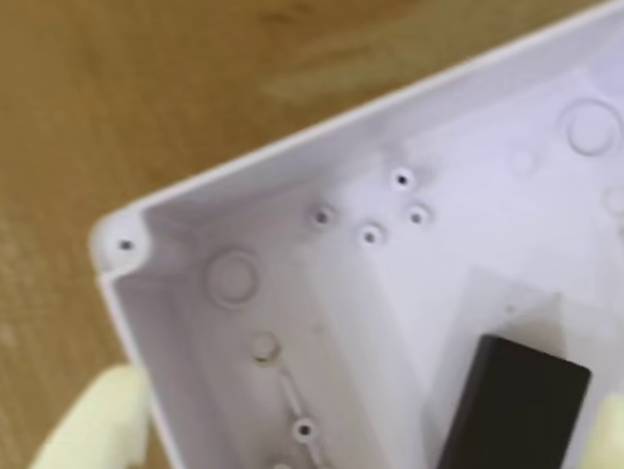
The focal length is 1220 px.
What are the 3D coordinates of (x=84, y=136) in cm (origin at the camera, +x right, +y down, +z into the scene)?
(-4.8, -2.1, 25.4)

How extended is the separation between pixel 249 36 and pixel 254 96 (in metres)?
0.013

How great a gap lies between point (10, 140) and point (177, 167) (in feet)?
0.118

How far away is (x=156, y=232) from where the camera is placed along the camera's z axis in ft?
0.695

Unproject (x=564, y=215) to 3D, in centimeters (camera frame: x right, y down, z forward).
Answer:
(5.0, -0.4, 24.1)

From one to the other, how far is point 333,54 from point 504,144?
0.130 ft

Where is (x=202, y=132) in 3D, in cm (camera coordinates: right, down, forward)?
(-2.3, -2.1, 25.2)

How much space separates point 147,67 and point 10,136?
32mm

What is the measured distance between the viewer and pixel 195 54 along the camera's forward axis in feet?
0.826

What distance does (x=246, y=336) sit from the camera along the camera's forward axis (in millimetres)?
248

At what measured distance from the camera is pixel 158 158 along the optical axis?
0.253m

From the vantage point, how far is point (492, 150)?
0.796ft

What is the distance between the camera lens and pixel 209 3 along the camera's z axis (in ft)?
0.826

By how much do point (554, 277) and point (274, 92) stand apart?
0.223ft

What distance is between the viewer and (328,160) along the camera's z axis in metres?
0.237

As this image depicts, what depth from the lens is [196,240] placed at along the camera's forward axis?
0.248 metres

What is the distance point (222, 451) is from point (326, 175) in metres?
0.059

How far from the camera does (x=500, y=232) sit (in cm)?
24.2
